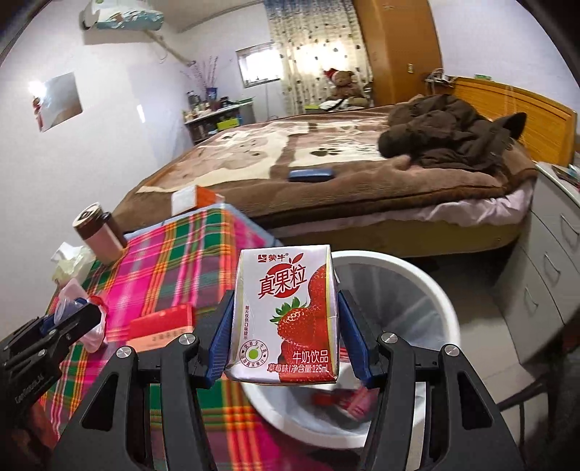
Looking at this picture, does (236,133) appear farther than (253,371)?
Yes

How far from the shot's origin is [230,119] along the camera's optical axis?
7.096 feet

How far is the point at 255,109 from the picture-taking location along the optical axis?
7.662 ft

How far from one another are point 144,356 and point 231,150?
1.22 m

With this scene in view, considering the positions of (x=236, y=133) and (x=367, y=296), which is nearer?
(x=367, y=296)

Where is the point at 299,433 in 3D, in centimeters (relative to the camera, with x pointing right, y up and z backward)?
(1.3, -16.0, -13.4)

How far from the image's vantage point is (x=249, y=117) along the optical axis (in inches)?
89.36

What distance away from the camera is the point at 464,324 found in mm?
576

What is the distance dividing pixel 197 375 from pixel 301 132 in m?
1.34

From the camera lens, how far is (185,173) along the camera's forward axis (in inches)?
37.48

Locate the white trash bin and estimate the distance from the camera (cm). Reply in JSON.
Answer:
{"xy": [428, 290], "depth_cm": 22.1}

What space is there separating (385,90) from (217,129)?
1.82 meters

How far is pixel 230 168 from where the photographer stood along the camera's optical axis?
0.87 m

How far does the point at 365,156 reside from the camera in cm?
75.0

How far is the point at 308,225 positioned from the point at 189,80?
2.73m

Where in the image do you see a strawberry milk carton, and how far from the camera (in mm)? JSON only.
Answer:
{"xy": [286, 315], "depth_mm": 98}

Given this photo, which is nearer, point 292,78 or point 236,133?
point 236,133

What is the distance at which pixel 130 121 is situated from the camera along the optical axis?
1358 mm

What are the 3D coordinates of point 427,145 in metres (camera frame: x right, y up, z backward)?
(0.474, 0.319, -0.582)
